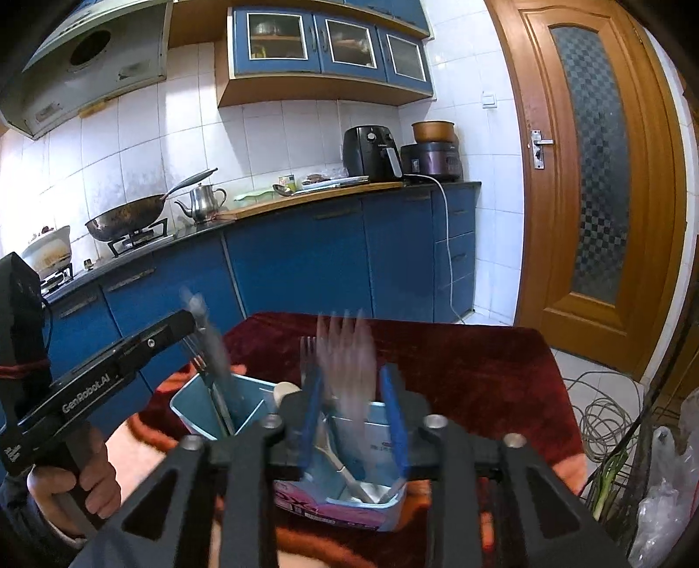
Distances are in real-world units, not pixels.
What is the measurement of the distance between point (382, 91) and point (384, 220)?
2.633ft

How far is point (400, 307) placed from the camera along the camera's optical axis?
1.13m

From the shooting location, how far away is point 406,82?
100.7 cm

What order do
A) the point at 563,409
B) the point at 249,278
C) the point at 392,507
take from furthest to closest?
1. the point at 249,278
2. the point at 563,409
3. the point at 392,507

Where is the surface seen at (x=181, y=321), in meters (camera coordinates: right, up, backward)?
(-0.116, -0.012, -0.159)

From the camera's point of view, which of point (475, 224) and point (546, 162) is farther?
point (475, 224)

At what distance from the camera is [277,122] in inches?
40.86

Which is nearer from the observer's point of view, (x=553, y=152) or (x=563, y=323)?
(x=553, y=152)

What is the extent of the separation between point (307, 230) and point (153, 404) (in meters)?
0.63

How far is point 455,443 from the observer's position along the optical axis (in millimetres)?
65

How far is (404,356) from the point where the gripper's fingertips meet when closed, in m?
0.25

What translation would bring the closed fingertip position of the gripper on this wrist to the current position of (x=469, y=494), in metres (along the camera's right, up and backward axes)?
(0.027, -0.008, 0.083)

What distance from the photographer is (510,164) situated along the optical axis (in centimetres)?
100.8

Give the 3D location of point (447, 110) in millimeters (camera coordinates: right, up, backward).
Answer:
(537, 1071, -1131)

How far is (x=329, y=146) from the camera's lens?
122.4 cm

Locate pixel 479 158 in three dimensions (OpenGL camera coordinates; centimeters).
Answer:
(67.2, 75.5, -113.6)

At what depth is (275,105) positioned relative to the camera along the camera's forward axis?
1.00 metres

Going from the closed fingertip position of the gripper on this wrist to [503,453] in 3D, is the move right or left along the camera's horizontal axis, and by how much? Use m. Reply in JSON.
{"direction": "right", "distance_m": 0.043}

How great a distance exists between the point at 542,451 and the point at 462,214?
49.13 inches

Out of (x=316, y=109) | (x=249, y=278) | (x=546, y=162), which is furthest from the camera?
(x=316, y=109)

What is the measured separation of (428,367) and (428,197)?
2.992ft

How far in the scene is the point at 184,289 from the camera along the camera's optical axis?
61.8 centimetres

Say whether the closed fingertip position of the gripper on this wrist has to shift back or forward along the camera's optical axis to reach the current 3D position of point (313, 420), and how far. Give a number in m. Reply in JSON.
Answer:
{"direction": "back", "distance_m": 0.047}

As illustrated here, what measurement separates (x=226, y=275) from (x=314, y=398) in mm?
683

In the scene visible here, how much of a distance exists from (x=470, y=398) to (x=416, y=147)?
1249 mm

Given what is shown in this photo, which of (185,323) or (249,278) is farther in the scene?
(249,278)

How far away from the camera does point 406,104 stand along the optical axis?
131.0cm
